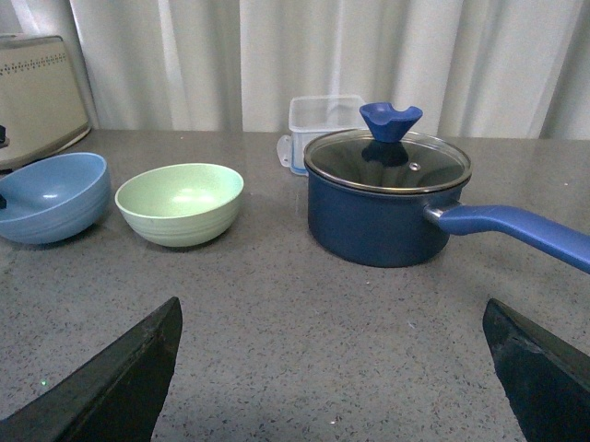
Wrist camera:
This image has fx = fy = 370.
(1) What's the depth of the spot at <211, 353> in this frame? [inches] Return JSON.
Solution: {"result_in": 10.8}
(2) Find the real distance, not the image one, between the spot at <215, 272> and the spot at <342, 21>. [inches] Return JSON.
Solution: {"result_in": 20.0}
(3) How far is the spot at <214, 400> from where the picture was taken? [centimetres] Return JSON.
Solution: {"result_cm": 24.3}
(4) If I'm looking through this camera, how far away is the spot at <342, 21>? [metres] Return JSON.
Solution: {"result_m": 0.629}
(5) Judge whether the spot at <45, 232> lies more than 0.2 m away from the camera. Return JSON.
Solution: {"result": true}
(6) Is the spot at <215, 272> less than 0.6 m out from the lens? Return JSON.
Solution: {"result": true}
